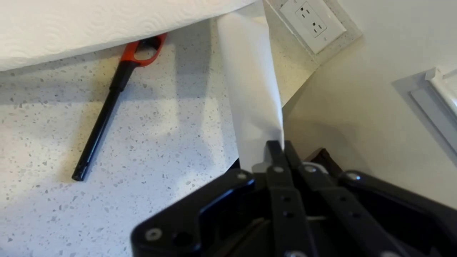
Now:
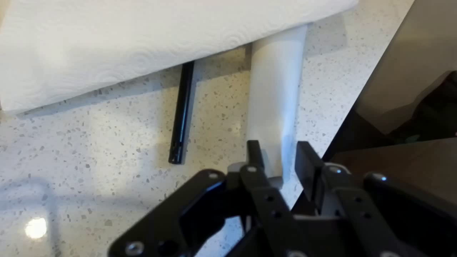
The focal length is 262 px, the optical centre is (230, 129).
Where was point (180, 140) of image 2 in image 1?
[88, 161]
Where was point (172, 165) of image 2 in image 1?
[74, 181]
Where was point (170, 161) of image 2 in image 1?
[73, 177]
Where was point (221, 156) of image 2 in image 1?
[122, 180]
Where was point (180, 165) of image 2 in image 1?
[82, 182]
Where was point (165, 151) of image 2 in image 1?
[70, 168]
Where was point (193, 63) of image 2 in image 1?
[116, 100]
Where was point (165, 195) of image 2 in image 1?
[60, 207]
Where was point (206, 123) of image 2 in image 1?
[115, 151]
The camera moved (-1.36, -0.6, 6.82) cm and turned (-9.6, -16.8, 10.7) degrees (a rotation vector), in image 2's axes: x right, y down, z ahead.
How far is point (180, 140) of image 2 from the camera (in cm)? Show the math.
Same point in image 1: (88, 161)
Lens distortion: small
With the camera's turn undone = (88, 161) rotated by (9.6, 16.8, -10.7) degrees = (180, 132)
Parallax in y = 132 - 140 = -8 px, too small to triangulate
Depth: about 21.5 cm
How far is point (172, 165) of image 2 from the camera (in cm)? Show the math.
Same point in image 1: (74, 181)
Lens distortion: small
With the camera's turn undone = (74, 181) rotated by (9.6, 16.8, -10.7) degrees = (173, 151)
Parallax in y = 151 - 165 = -14 px
Pixels from centre = 151 - 129 = 22 px
Depth = (focal length * move down - pixels from centre * move ahead) / parallax = (262 * (-0.6) - 22 * 6.82) / (-14) = (-157.2 - 150.04) / (-14) = -307.24 / (-14) = 21.9 cm
